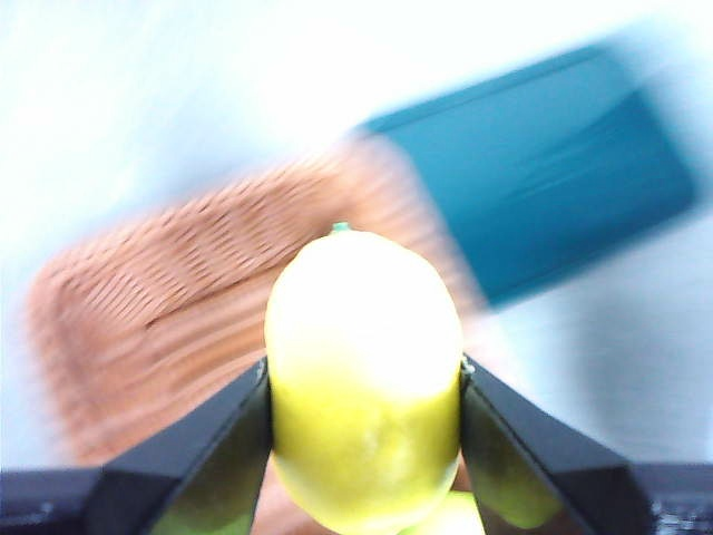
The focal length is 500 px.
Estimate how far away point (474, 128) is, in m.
0.365
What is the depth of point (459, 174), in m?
0.352
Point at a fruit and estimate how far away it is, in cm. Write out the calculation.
Position in the image: (364, 337)
Edges: (271, 379), (458, 379)
Apparent size = 458 - 271 = 187 px
Physical size: about 4.2 cm
Distance from the camera = focal length * physical size / apparent size = 500 * 4.2 / 187 = 11.2 cm
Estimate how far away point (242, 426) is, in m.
0.101
